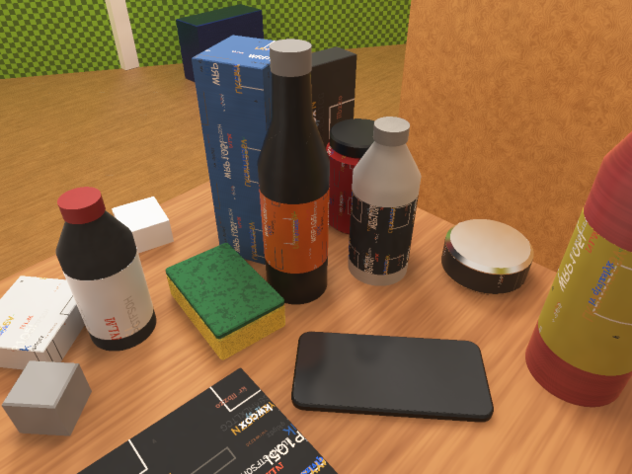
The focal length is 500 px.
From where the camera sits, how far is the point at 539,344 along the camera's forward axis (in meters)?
0.396

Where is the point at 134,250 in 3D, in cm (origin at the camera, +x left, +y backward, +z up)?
(14.5, -40.1, -1.1)

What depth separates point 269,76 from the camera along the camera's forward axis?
0.401m

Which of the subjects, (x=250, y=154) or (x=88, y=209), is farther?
(x=250, y=154)

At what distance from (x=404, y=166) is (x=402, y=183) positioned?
14 mm

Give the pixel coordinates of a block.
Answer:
[145,223]

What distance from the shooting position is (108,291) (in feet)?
1.280

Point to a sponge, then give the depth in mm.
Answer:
(226, 299), 433 mm

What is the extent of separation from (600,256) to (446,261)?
0.612ft

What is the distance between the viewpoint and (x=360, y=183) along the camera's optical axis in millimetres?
436

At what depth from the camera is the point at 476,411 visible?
37.6 cm

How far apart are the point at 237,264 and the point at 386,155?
0.557 ft

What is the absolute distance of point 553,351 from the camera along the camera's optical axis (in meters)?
0.380

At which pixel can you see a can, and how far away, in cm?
(487, 257), 47.6 cm

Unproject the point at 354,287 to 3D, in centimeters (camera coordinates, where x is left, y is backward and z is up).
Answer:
(-3.7, -49.3, -5.0)

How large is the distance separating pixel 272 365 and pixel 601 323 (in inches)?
9.82

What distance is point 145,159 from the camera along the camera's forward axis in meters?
2.362

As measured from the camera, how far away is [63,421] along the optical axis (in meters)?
0.358

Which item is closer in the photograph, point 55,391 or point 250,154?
point 55,391

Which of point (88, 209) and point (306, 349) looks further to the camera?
point (306, 349)

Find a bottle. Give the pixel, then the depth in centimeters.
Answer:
(294, 181), 39.0 centimeters
